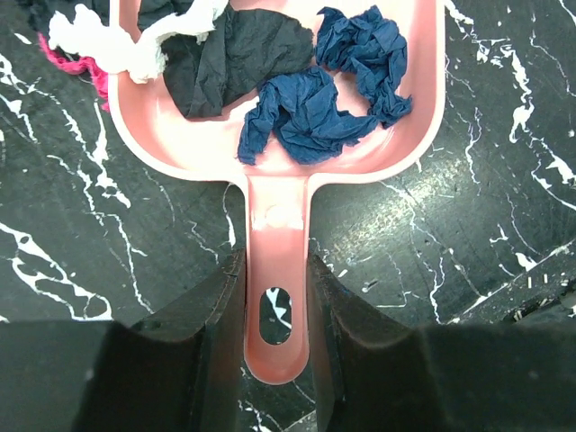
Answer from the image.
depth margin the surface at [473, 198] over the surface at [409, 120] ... 1.6 in.
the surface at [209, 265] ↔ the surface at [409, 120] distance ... 5.5 in.
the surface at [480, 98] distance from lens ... 7.8 in.
